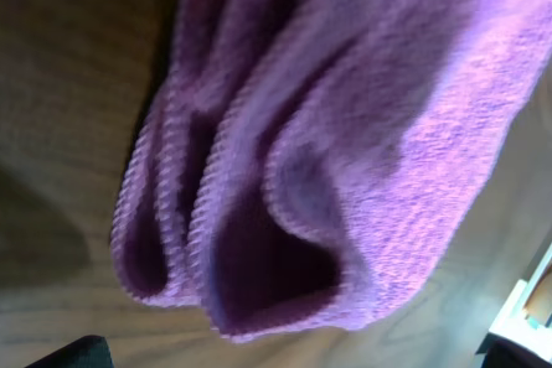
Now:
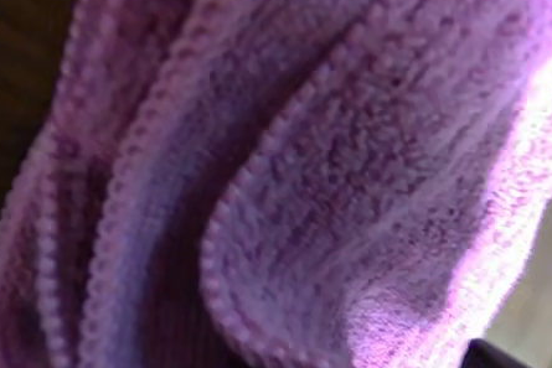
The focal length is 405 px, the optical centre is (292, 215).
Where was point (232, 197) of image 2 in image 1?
[287, 130]
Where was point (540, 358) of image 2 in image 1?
[518, 265]
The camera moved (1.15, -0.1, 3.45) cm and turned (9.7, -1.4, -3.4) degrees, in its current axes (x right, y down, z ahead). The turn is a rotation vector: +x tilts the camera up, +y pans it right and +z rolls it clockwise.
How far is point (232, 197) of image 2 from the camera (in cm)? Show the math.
Same point in image 1: (287, 130)
Lens distortion: small
Without the rotation = (287, 130) rotated by (-9.7, 1.4, 3.4) degrees = (300, 200)
Disparity in x = 300 - 232 = 68 px
Pixels from centre = 300 - 292 = 8 px
Depth = (focal length × move right - pixels from centre × move ahead) / disparity = (405 × 1.15 - 8 × 3.45) / 68 = (465.75 - 27.6) / 68 = 438.15 / 68 = 6.4 cm
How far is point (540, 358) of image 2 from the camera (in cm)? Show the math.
Same point in image 1: (518, 265)
Lens distortion: small
Without the rotation = (518, 265) rotated by (-9.7, 1.4, 3.4) degrees = (535, 353)
Disparity in x = 535 - 540 = -5 px, too small to triangulate
Depth by eye ≈ 70.2 cm
